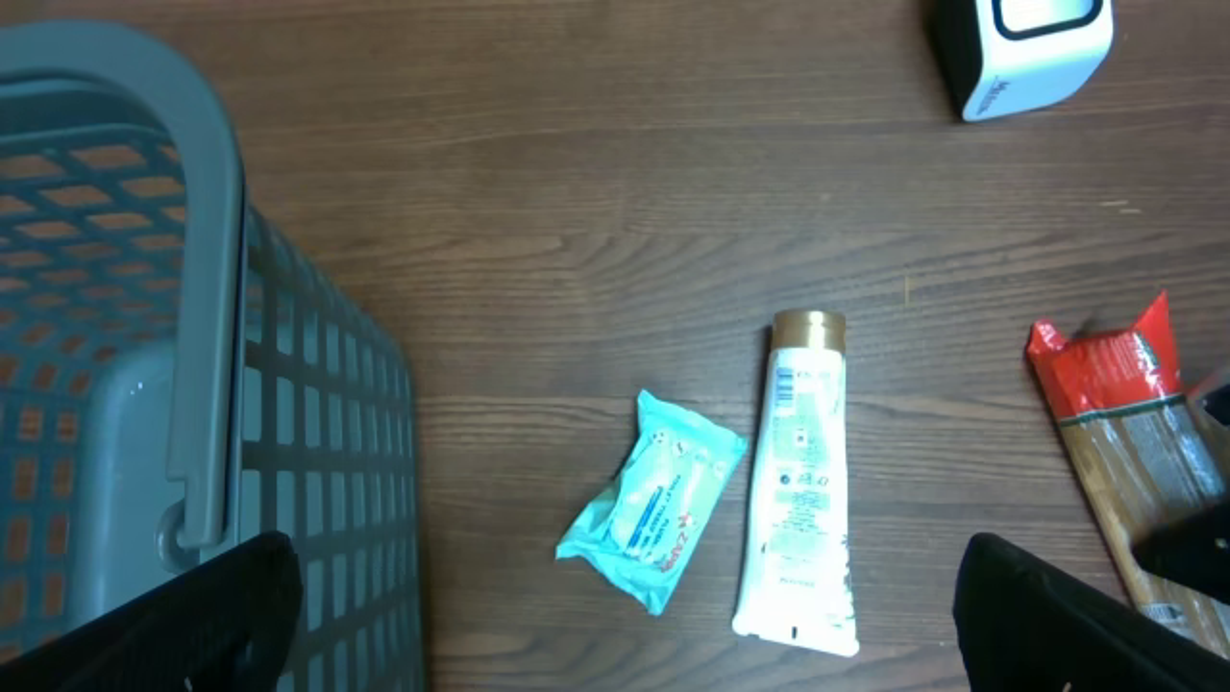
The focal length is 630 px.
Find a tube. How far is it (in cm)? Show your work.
Location: (796, 596)
Edge pixels: (794, 645), (837, 314)
Size in pixels = √((837 − 794)² + (645 − 314)²) = 334 px
Real size ≈ 21.2 cm
Distance from the camera = focal length × real size ÷ size in pixels = 630 × 21.2 ÷ 334 = 40.0 cm
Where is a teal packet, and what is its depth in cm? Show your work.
Location: (635, 531)
Edge pixels: (609, 580), (698, 416)
Size in pixels = √((698 − 609)² + (580 − 416)²) = 187 px
Real size ≈ 12.2 cm
Distance from the camera = focal length × real size ÷ size in pixels = 630 × 12.2 ÷ 187 = 41.1 cm
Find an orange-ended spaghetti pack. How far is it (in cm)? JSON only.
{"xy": [1150, 473], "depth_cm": 39.3}
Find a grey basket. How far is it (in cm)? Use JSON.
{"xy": [206, 425], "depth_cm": 16.9}
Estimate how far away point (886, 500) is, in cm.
42.2
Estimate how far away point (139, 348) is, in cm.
43.5
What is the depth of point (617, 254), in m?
0.470
